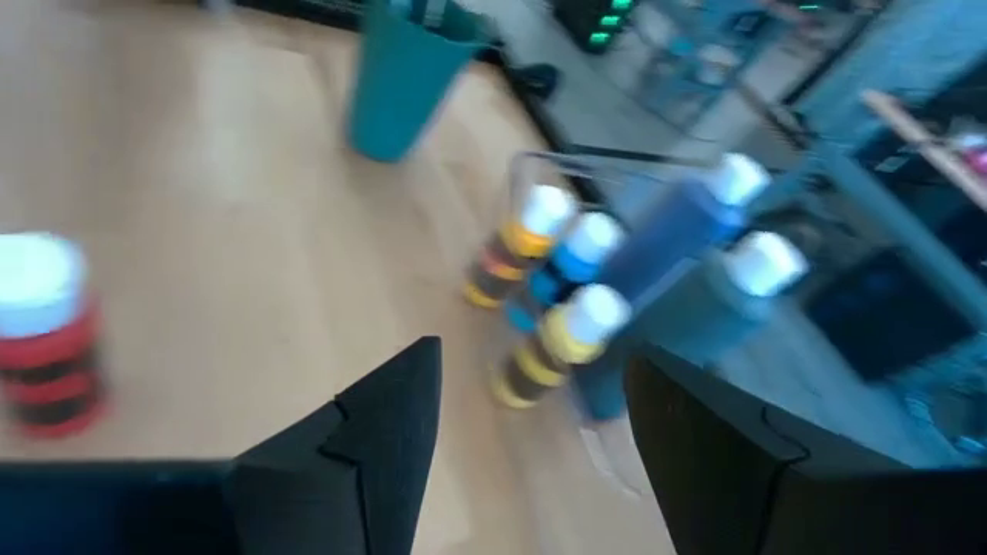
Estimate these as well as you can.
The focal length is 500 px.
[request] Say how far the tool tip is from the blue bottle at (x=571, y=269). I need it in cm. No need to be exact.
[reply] About 22 centimetres
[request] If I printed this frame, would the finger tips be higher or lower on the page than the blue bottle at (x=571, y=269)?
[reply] Lower
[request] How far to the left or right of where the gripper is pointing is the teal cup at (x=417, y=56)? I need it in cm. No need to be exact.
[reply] Left 6 centimetres
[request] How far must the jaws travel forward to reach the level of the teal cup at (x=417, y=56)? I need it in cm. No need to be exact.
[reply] About 27 centimetres
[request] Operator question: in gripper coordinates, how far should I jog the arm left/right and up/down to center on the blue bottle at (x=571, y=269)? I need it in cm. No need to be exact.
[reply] Right 4 centimetres / down 5 centimetres
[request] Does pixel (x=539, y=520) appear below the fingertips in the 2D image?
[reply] Yes
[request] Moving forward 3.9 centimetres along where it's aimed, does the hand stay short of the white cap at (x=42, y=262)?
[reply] Yes
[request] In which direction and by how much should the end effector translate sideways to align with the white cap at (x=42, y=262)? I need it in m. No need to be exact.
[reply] Left 0.15 metres
